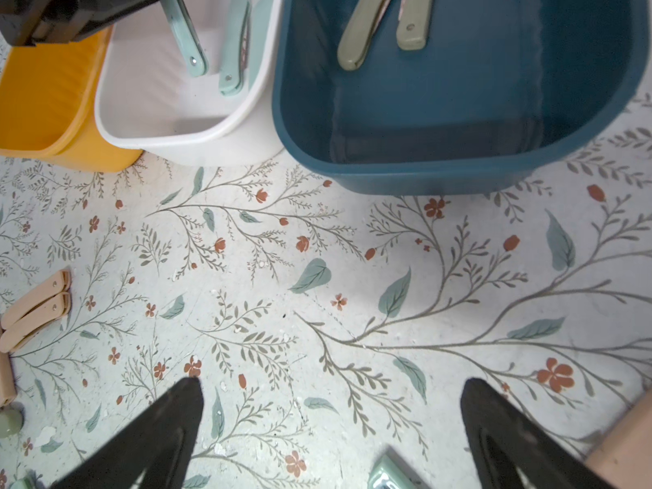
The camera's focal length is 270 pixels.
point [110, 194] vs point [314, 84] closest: point [314, 84]
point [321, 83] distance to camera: 199 millimetres
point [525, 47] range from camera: 174 millimetres
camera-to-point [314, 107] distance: 190 millimetres
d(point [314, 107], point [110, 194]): 256 millimetres
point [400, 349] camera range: 174 millimetres
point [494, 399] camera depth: 80 millimetres
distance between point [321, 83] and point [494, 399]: 200 millimetres
